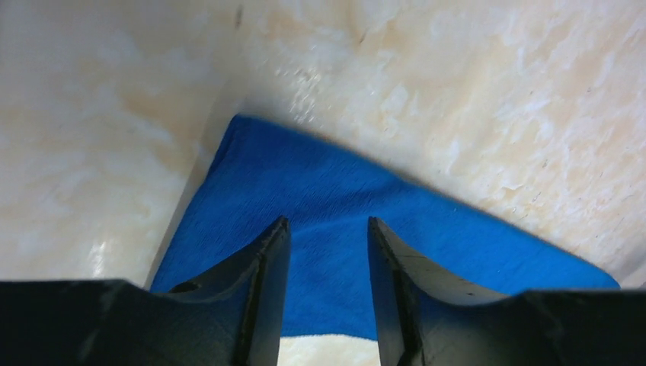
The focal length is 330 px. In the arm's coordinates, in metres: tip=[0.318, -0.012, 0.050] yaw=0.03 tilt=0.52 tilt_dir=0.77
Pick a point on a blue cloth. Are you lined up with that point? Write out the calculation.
Blue cloth: pixel (283, 174)
Going straight down, the gripper lands at: (302, 187)
Offset right in the image: about -0.010 m
Offset up in the image: about 0.010 m
Image right, in the arm's axes = (cos(yaw), sin(yaw)) = (cos(0.03), sin(0.03)) = (1.000, 0.030)
Image up, in the arm's axes = (-sin(yaw), cos(yaw)) = (-0.030, 1.000)
Move = offset right * image right + offset up * image up = -0.010 * (1.000, 0.030) + 0.010 * (-0.030, 1.000) = (-0.010, 0.010) m
Goal = tip + move = (0.318, -0.012) + (-0.010, 0.010) = (0.308, -0.002) m
Length of the move = sqrt((-0.010)^2 + 0.010^2) = 0.014 m
Lined up (within 0.02 m)? 0.014 < 0.02, so yes
